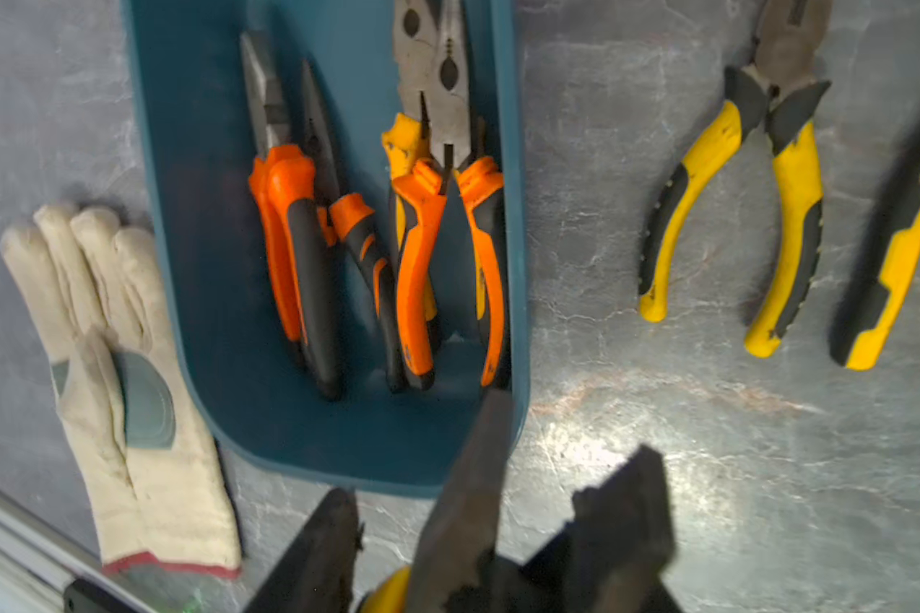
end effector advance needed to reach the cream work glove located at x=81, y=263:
21.3 centimetres
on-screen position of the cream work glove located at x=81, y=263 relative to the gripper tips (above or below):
above
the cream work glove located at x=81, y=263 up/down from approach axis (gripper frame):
6.4 centimetres down
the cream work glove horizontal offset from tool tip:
24.8 centimetres left
